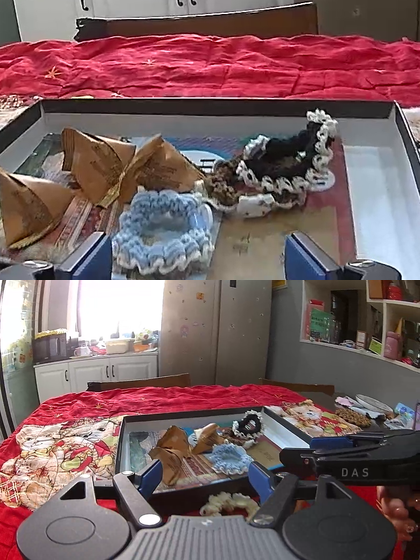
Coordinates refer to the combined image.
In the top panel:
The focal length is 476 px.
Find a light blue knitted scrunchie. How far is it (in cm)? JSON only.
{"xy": [165, 235], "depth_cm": 27.0}
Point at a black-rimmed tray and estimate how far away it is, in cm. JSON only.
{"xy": [408, 148], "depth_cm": 30.6}
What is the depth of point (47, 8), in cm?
211.4
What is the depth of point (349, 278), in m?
0.09
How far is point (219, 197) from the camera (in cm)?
29.7
